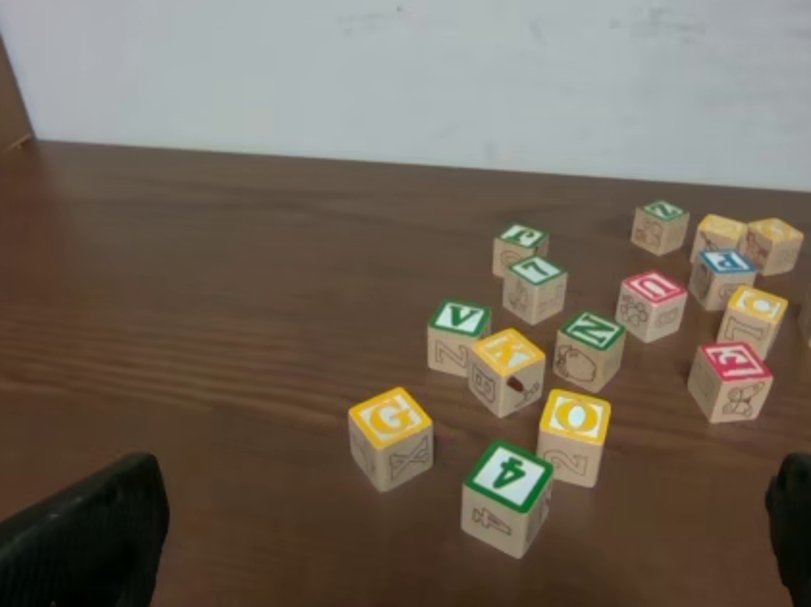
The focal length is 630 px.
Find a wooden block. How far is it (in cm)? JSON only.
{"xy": [576, 415], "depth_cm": 29.4}
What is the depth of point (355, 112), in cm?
60.9
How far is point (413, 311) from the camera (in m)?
0.414
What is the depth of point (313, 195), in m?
0.561
